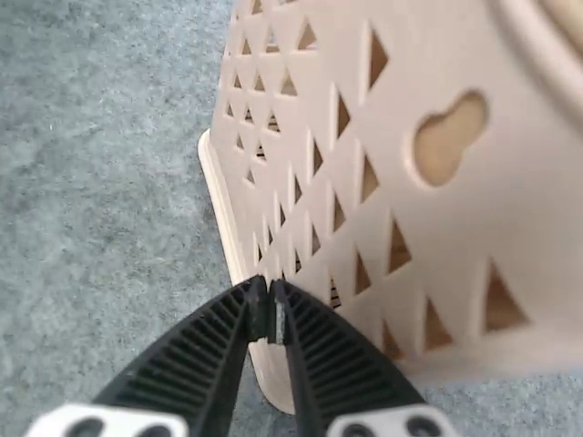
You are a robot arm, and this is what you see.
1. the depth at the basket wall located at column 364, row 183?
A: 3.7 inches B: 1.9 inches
A
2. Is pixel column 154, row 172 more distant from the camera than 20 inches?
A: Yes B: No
B
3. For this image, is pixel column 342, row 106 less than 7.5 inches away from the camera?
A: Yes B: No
A
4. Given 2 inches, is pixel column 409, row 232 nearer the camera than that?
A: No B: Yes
A
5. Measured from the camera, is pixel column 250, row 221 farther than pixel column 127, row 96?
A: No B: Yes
A
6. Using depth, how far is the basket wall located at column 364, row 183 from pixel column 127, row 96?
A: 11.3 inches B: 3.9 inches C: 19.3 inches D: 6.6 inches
D
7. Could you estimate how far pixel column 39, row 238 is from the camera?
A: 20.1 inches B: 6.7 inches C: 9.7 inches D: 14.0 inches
B
